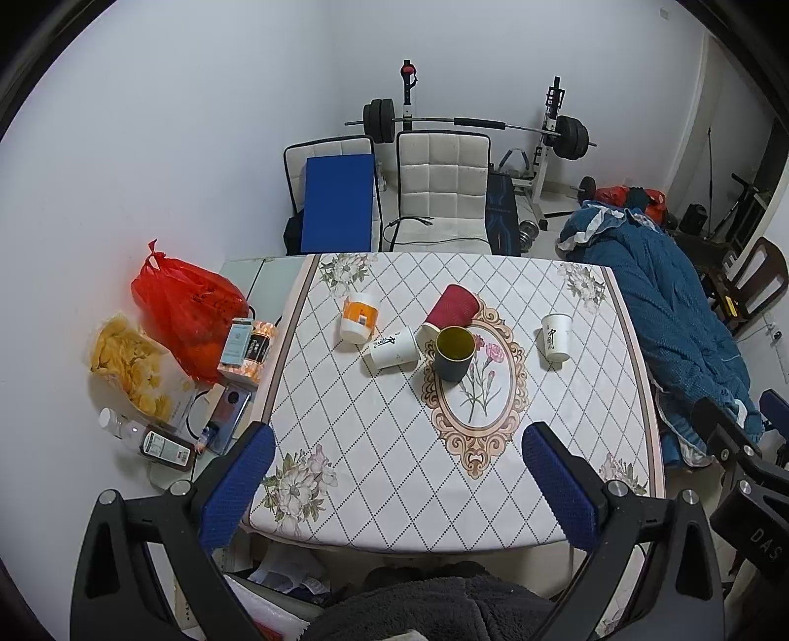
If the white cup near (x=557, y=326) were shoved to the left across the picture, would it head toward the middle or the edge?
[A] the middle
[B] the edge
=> [A] the middle
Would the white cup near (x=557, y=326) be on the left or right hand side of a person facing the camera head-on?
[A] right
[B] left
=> [B] left
